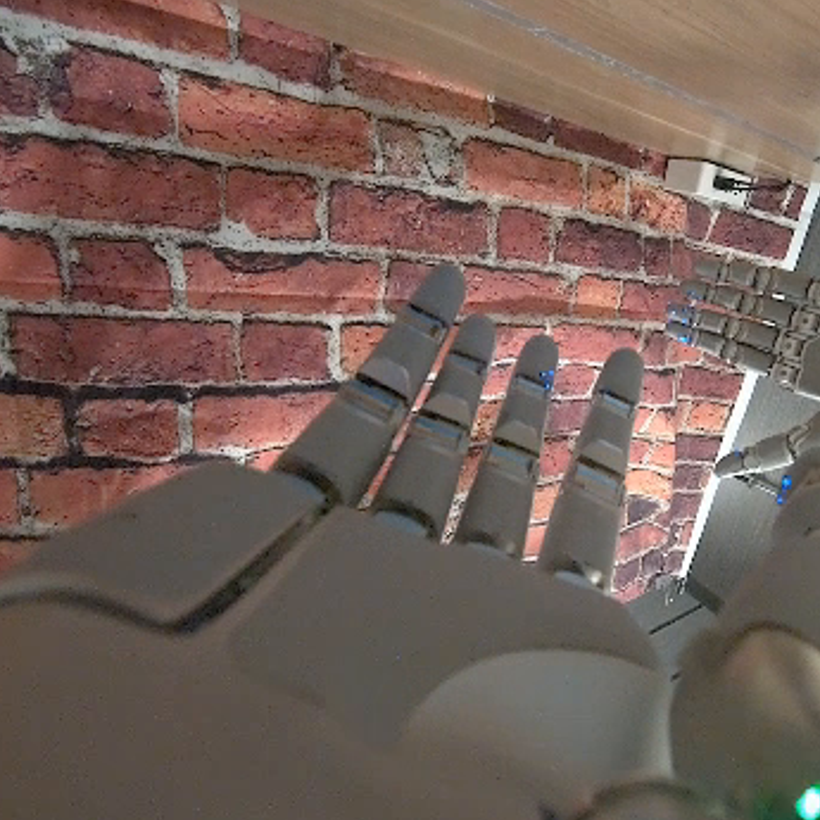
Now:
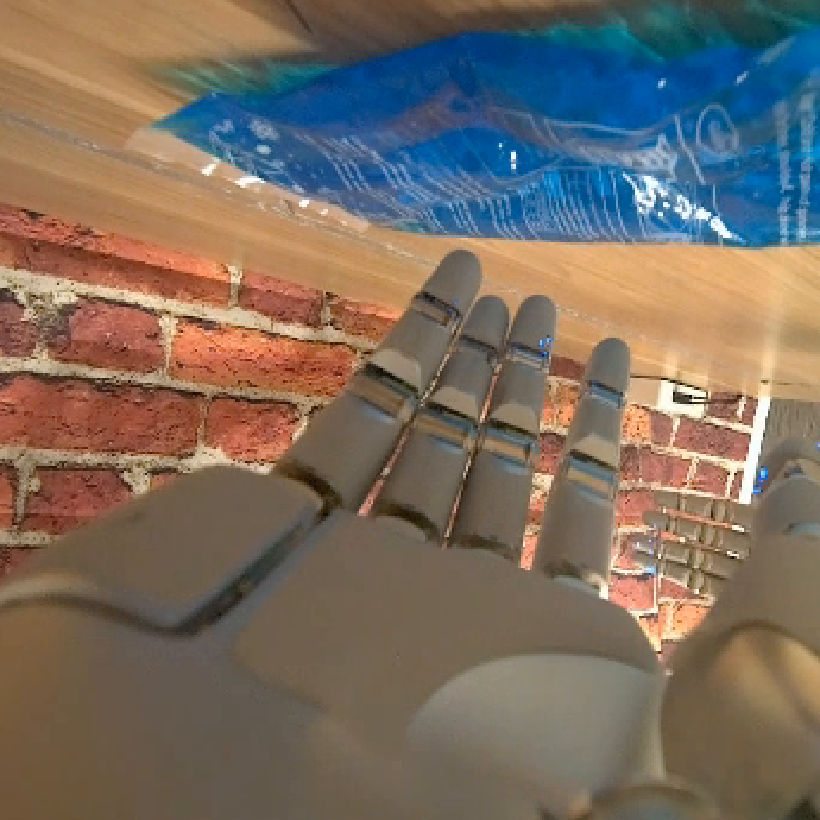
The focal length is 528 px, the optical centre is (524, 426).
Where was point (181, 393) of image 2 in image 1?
[197, 162]
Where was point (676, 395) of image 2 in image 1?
[717, 180]
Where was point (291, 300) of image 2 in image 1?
[295, 53]
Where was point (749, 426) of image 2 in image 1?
[794, 220]
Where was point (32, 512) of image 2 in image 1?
[78, 282]
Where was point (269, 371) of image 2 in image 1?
[283, 140]
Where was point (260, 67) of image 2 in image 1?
out of view
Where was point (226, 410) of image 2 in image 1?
[244, 181]
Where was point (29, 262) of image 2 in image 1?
out of view
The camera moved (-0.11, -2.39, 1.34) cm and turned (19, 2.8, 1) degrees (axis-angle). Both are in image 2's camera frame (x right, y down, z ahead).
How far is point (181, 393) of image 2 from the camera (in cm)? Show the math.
Same point in image 1: (197, 162)
Lens distortion: small, but non-square pixels can throw off triangulation
Estimated depth ≈ 53.2 cm
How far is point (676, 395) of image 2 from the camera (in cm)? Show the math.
Same point in image 1: (717, 180)
Lens distortion: small, but non-square pixels can throw off triangulation
Estimated depth ≈ 96.1 cm
